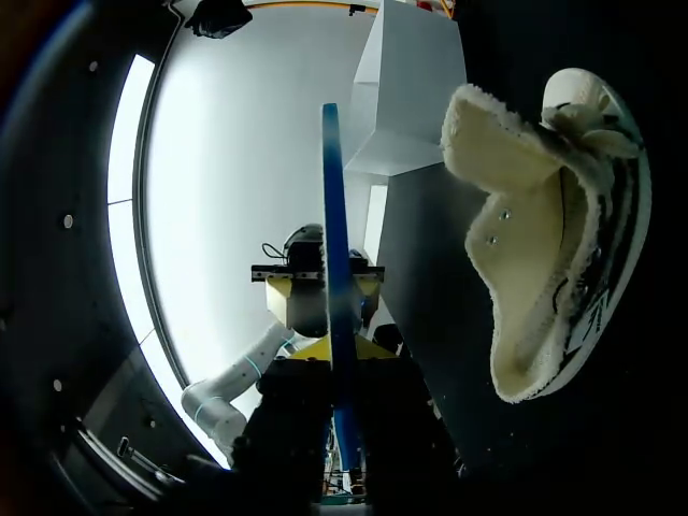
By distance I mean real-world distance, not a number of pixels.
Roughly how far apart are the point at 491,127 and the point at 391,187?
1.799 feet

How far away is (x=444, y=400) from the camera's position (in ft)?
0.870

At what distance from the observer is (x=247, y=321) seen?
5.829 feet

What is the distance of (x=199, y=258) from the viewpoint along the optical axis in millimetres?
1561

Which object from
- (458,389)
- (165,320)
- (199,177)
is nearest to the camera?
(458,389)

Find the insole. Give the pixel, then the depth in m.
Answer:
(330, 192), 0.102 m

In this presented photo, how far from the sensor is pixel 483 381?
0.199 meters

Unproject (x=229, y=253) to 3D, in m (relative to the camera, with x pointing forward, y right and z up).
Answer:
(1.575, -0.881, 0.023)

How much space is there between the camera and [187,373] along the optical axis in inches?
78.69

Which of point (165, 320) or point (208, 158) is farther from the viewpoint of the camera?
point (165, 320)

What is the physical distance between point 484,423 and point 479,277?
0.596 ft

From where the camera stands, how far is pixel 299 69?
1.160 m

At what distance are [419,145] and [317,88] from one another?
140.7 centimetres

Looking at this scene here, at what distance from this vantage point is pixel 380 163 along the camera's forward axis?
0.458 meters

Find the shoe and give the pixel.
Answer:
(559, 246)

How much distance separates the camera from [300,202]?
1.514 m

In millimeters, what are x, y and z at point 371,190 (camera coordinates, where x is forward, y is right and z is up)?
(1497, 181, 447)

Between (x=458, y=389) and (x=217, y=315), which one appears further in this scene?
(x=217, y=315)

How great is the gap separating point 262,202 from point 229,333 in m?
1.232
